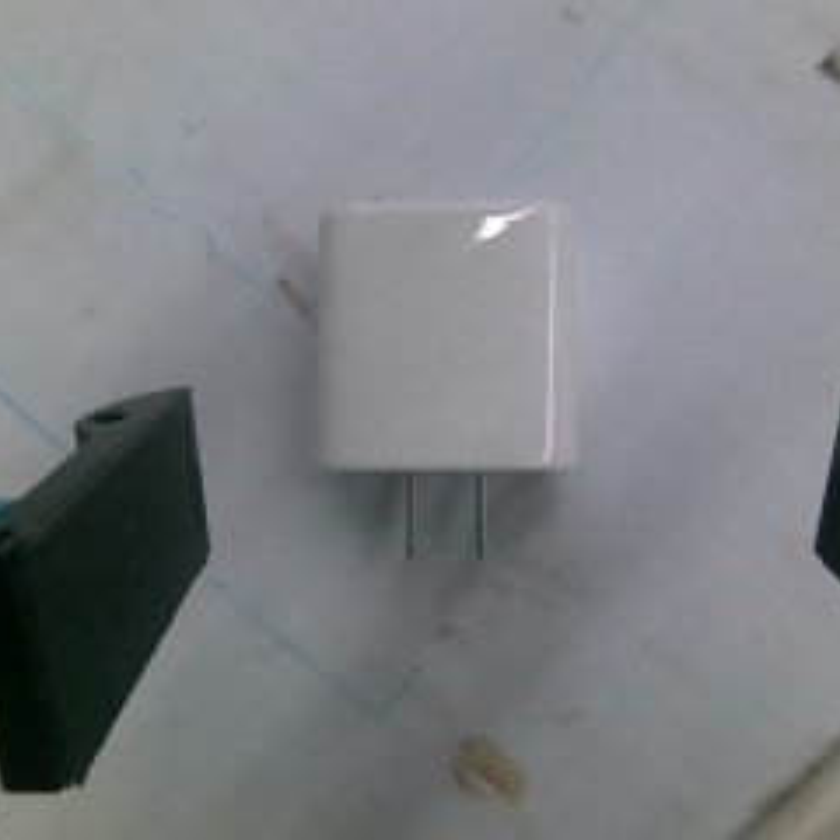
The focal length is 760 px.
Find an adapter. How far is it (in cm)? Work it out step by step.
Position in the image: (446, 306)
Edges: (320, 379), (572, 379)
Span in pixels = 572 - 320 = 252 px
Real span: about 4.4 cm
Depth = focal length * real span / span in pixels = 760 * 4.4 / 252 = 13.3 cm
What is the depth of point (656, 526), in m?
0.153
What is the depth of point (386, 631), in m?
0.154
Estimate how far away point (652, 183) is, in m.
0.161
